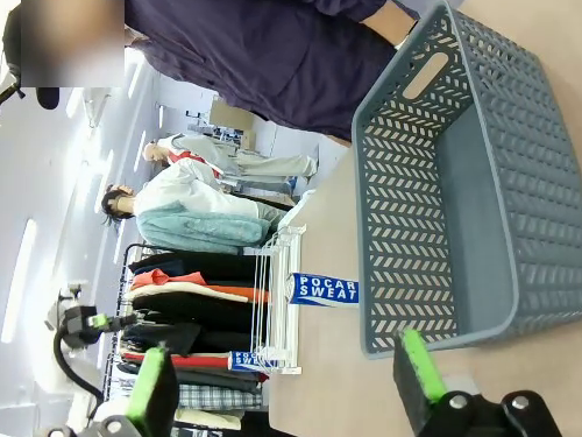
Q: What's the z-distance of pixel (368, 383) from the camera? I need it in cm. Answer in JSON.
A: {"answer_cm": 69.9}
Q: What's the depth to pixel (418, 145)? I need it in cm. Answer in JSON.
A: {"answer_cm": 59.1}
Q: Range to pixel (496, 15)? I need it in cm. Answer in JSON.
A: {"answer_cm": 55.7}
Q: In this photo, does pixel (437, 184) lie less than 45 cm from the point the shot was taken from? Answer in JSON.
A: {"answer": false}
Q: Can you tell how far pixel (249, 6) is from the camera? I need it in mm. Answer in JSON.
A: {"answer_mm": 716}
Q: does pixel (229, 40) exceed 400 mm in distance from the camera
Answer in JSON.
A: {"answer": true}
